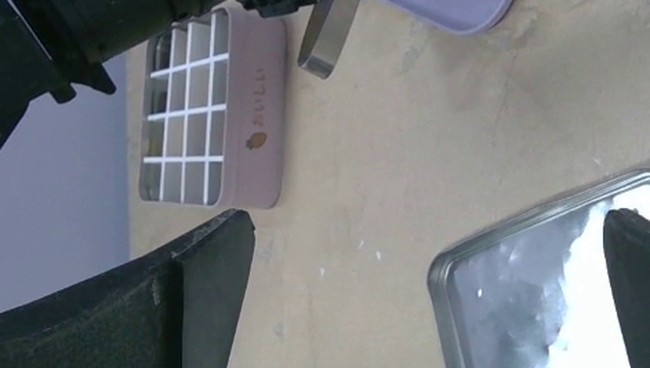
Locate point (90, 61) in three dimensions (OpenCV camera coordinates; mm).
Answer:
(-108, -58, 304)

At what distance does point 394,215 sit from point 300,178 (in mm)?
125

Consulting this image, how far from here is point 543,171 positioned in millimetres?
345

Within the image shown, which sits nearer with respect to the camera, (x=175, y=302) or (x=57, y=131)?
(x=175, y=302)

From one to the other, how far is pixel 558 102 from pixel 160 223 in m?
0.56

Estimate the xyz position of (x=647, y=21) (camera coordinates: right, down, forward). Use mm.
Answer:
(173, -88, 294)

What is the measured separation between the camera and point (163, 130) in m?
0.66

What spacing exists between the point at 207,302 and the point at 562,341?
0.26 meters

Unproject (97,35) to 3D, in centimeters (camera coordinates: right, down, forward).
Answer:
(-10.5, -7.0, 30.1)

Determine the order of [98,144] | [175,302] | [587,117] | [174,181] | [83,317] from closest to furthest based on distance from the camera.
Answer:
[83,317] → [175,302] → [587,117] → [174,181] → [98,144]

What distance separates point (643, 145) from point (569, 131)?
4.7cm

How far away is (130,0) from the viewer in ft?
0.99

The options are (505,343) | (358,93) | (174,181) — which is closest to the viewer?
(505,343)

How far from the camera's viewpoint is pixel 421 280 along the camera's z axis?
1.389 ft

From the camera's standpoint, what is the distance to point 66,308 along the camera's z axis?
0.09 metres

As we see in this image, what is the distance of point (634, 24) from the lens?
0.30m

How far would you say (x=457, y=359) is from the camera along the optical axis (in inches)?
15.18

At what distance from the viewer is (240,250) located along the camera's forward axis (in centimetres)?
14.7

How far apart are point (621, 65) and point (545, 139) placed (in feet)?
0.21

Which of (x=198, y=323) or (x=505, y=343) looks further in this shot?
(x=505, y=343)

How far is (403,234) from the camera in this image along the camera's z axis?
1.443ft

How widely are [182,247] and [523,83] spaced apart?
29.1 centimetres

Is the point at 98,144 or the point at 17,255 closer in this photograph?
the point at 17,255
